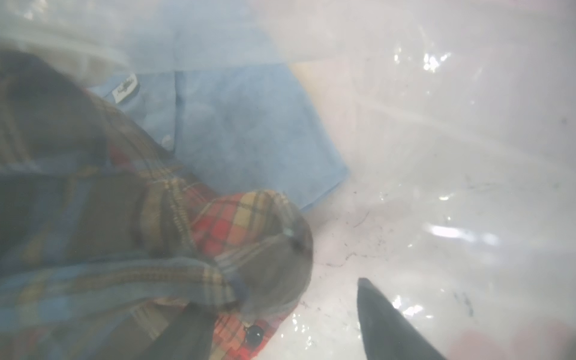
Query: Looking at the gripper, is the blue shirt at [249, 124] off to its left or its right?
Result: left
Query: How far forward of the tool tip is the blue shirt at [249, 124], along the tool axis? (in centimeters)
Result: 10.8
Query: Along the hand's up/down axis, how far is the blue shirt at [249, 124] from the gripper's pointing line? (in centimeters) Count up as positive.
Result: 4.9
